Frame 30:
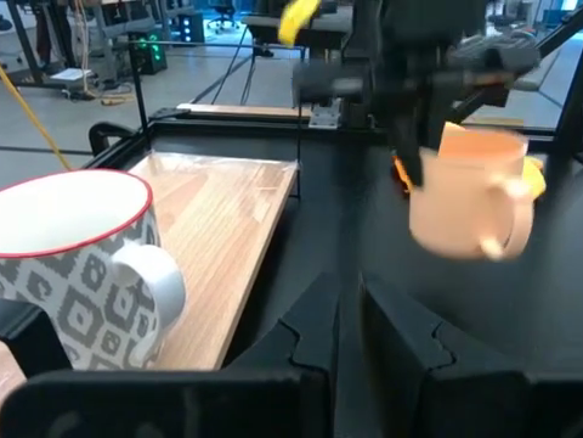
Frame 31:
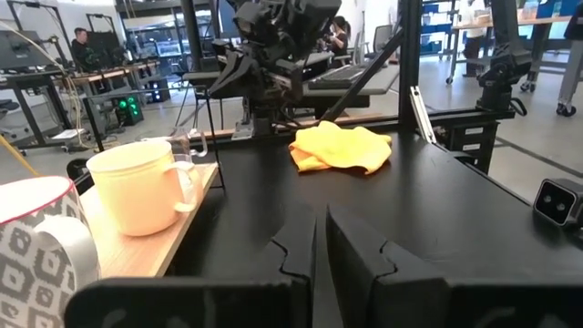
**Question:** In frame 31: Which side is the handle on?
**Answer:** left

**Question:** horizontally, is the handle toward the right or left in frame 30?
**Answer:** left

